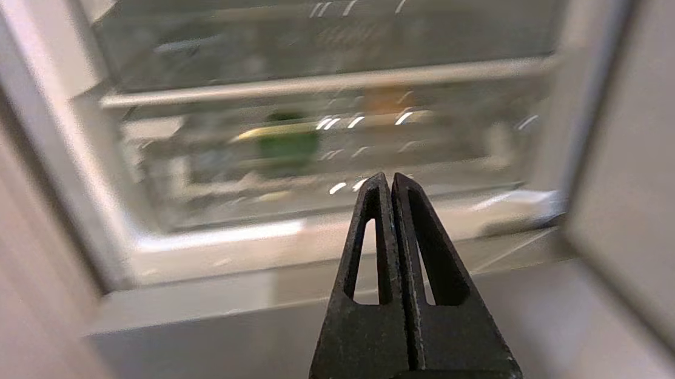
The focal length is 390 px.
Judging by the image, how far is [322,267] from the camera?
0.497 m

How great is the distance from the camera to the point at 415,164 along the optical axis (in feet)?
1.711

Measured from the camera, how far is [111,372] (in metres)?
0.467

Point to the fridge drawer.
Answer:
[343,161]

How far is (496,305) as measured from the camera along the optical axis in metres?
0.531

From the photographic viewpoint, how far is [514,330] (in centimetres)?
53.4
